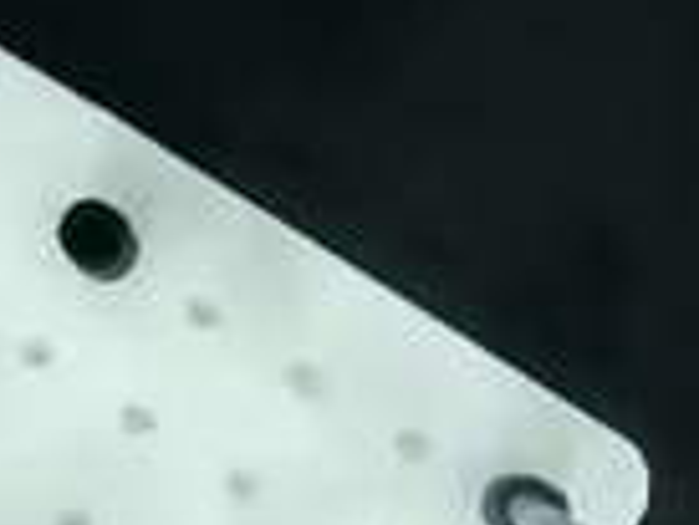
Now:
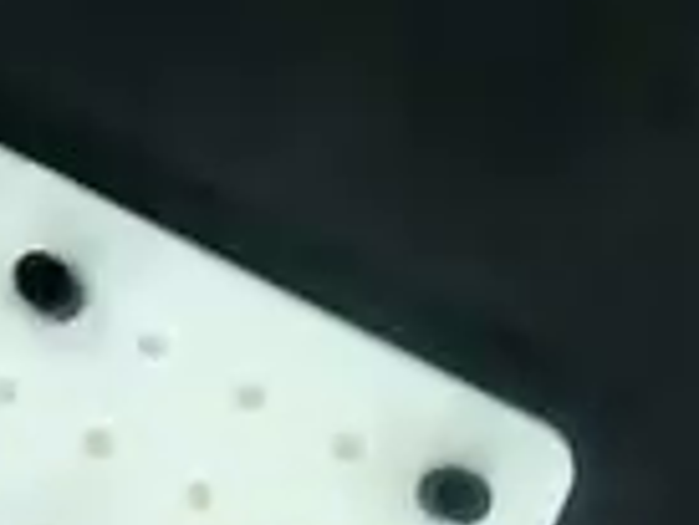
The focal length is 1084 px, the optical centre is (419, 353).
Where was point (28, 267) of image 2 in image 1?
[75, 218]
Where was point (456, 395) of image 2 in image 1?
[529, 395]
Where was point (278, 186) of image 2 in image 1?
[352, 153]
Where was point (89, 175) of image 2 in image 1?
[150, 123]
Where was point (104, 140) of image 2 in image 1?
[166, 87]
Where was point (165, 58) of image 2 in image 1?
[239, 5]
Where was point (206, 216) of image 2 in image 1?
[272, 180]
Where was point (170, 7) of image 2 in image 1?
out of view
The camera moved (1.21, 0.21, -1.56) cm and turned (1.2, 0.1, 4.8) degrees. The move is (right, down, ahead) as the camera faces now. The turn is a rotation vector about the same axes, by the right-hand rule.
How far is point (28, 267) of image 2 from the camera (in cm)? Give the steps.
Same point in image 1: (75, 218)
Lens distortion: too large to triangulate
Depth ~ 17.5 cm
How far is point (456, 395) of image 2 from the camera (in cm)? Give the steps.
Same point in image 1: (529, 395)
Lens distortion: small
With the camera's turn undone = (529, 395) rotated by (-1.2, -0.1, -4.8) degrees = (531, 408)
Shift in x = 531 - 456 = 75 px
Pixels from centre = 531 - 419 = 112 px
Depth = (focal length * move right - pixels from centre * move ahead) / shift = (1084 * 1.21 - 112 * (-1.56)) / 75 = (1311.64 - (-174.72)) / 75 = 1486.36 / 75 = 19.8 cm
